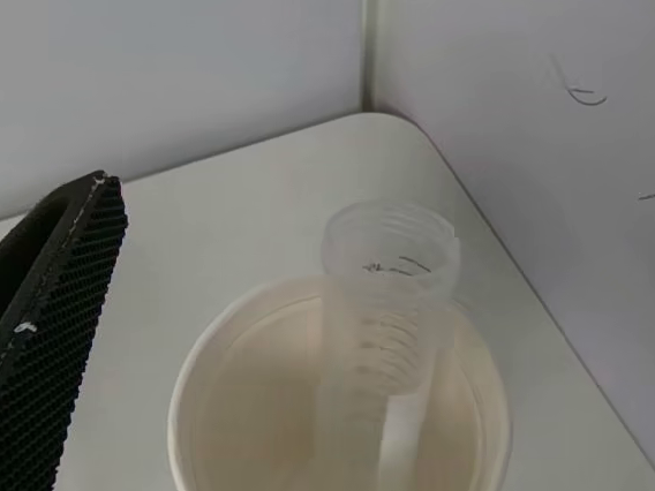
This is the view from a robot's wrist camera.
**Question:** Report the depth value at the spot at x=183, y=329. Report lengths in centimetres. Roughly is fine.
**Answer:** 29

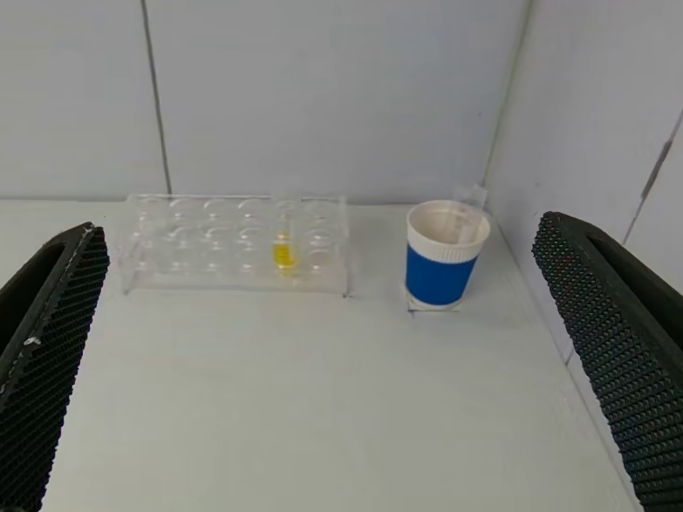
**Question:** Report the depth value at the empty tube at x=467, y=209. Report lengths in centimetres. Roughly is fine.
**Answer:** 57

